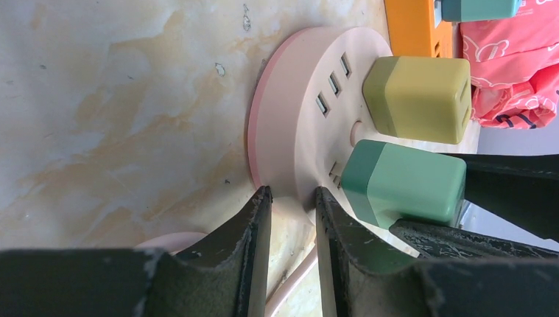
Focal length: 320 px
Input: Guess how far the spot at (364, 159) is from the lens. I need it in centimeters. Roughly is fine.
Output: 13
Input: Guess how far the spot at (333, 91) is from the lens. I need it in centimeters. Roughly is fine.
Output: 14
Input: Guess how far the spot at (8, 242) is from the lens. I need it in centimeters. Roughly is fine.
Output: 9
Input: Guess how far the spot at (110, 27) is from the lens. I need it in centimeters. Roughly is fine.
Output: 10
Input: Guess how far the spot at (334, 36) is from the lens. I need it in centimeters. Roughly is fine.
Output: 14
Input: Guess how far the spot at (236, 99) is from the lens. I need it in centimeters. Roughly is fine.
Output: 14
